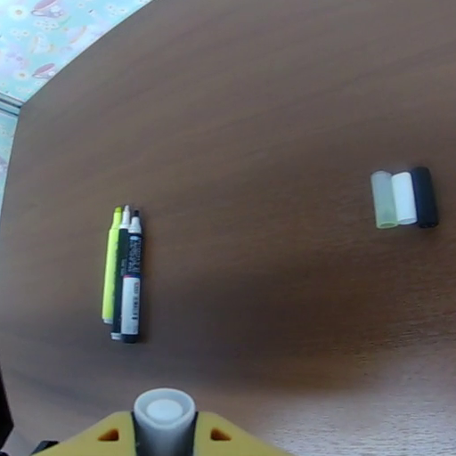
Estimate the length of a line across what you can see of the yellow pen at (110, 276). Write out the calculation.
Physical size ≈ 12.1 cm
Endpoints: (106, 322), (116, 208)
Size in the image = sqrt((116 - 106)^2 + (322 - 208)^2) = 114 px
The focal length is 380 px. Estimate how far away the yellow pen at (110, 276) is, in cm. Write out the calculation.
Distance = focal length * physical size / size in the image = 380 * 12.1 / 114 = 40.3 cm
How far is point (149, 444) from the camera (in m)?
0.078
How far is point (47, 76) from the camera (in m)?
0.687
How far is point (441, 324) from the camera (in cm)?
18.4
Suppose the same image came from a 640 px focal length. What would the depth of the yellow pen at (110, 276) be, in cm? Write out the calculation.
Distance = focal length * physical size / size in the image = 640 * 12.1 / 114 = 67.9 cm
